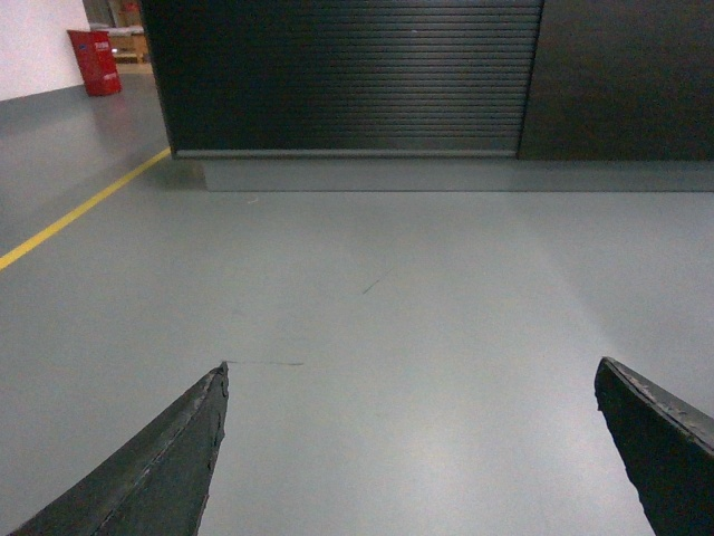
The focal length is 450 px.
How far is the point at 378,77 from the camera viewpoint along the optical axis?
148.0cm

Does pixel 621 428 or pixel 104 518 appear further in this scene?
pixel 621 428

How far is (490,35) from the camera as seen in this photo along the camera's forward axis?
1.400 m

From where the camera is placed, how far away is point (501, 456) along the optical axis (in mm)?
730

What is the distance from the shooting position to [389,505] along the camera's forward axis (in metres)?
0.661

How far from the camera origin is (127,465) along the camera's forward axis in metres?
0.072

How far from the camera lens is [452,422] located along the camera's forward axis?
0.791m

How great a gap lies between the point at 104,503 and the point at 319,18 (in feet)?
5.203

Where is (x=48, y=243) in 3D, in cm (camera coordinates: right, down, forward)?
(-99.5, -11.0, 141.6)

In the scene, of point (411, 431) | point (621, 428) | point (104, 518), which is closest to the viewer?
point (104, 518)

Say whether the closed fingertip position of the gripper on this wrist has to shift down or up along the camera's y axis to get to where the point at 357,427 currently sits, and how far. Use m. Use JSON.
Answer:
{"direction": "down", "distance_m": 0.234}

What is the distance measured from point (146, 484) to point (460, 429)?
2.525ft

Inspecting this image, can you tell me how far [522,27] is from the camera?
1384mm

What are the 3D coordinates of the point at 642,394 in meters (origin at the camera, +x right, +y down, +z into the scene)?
(0.053, 0.022, 0.088)

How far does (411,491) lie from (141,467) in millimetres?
681

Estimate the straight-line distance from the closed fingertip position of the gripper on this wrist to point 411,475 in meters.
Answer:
0.668

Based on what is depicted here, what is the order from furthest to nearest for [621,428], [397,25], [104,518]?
1. [397,25]
2. [621,428]
3. [104,518]

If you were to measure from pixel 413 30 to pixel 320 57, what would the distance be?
30.3 centimetres

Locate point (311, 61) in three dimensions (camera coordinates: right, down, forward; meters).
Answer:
(-0.178, -0.705, 1.470)

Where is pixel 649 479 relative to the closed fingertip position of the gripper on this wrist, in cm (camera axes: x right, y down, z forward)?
(4.1, 1.3, -2.1)

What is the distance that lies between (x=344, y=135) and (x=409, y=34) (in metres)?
0.380

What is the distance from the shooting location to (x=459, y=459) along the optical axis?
72.7cm

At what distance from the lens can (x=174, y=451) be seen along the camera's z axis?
7.6cm

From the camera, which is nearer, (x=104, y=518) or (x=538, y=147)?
(x=104, y=518)

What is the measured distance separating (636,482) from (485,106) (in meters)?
1.584

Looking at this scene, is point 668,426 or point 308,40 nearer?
point 668,426

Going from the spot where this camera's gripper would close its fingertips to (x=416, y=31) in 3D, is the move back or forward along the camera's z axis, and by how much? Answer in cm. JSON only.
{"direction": "forward", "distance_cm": 130.5}
